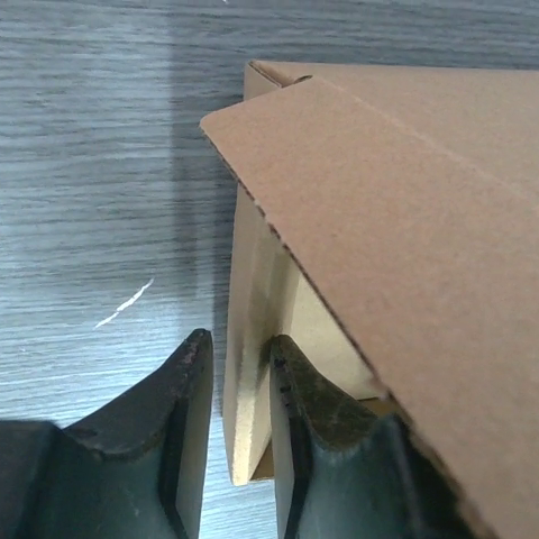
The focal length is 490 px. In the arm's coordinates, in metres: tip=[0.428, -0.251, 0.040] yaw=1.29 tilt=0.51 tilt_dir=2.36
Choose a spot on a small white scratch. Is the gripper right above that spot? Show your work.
Small white scratch: pixel (149, 283)
Going straight down, the gripper lands at: (235, 330)
Gap right in the image ≈ -0.023 m
Gap up in the image ≈ 0.010 m
Image right, in the arm's axes = (cos(yaw), sin(yaw)) = (cos(1.29), sin(1.29)) = (0.277, 0.961)
Image up, in the arm's axes = (-sin(yaw), cos(yaw)) = (-0.961, 0.277)
Move = gap right × image right + gap up × image up = -0.023 × (0.277, 0.961) + 0.010 × (-0.961, 0.277) = (-0.016, -0.019) m
New position = tip + move = (0.428, -0.251) + (-0.016, -0.019) = (0.412, -0.270) m
Distance to move = √((-0.016)² + (-0.019)²) = 0.025 m
Lined up (within 0.02 m)? 0.025 ≥ 0.02, so no
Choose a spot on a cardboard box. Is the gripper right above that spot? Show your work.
Cardboard box: pixel (486, 202)
Going straight down, the gripper lands at: (235, 330)
Gap right in the image ≈ 0.023 m
Gap up in the image ≈ 0.059 m
Image right, in the arm's axes = (cos(yaw), sin(yaw)) = (cos(1.29), sin(1.29)) = (0.277, 0.961)
Image up, in the arm's axes = (-sin(yaw), cos(yaw)) = (-0.961, 0.277)
Move = gap right × image right + gap up × image up = 0.023 × (0.277, 0.961) + 0.059 × (-0.961, 0.277) = (-0.050, 0.038) m
New position = tip + move = (0.428, -0.251) + (-0.050, 0.038) = (0.378, -0.213) m
Distance to move = √((-0.050)² + 0.038²) = 0.063 m
Lined up (within 0.02 m)? 0.063 ≥ 0.02, so no
